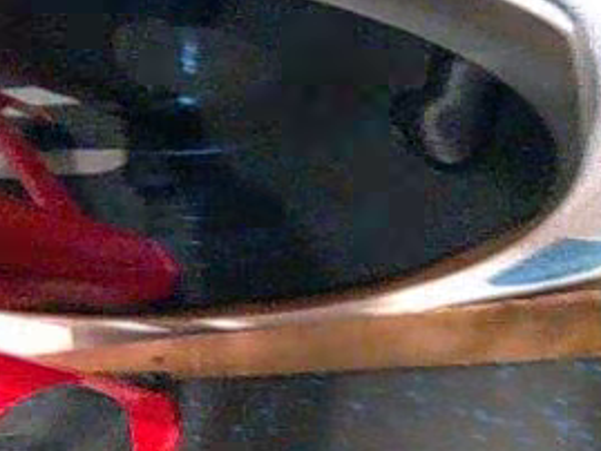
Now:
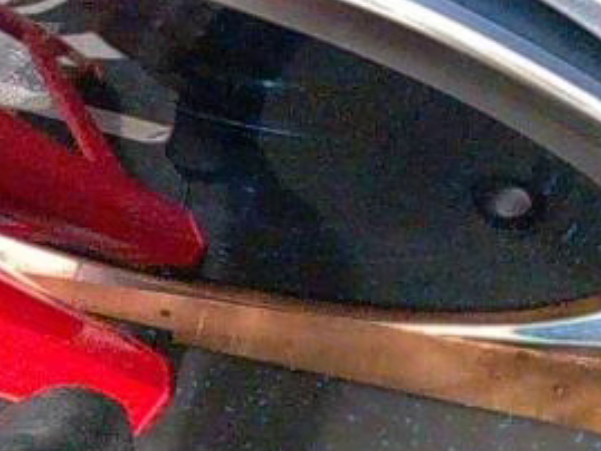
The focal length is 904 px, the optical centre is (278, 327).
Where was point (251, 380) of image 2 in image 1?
[253, 396]
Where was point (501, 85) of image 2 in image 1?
out of view
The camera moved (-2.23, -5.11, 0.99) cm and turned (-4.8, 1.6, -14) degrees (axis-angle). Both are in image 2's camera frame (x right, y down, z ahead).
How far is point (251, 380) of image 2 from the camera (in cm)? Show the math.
In image 1: (253, 396)
Lens distortion: small
With the camera's turn undone = (253, 396) rotated by (4.8, -1.6, 14) degrees = (221, 310)
Parallax in y = 310 − 380 = -70 px
Pixels from centre = 310 − 327 = -17 px
Depth = (focal length × move down − pixels from centre × move ahead) ÷ parallax = (904 × (-5.11) − (-17) × 0.99) ÷ (-70) = (-4619.44 − (-16.83)) ÷ (-70) = -4602.61 ÷ (-70) = 65.8 cm
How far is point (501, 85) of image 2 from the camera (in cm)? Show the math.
In image 1: out of view, so can't triangulate
Depth by eye ≈ 20.8 cm
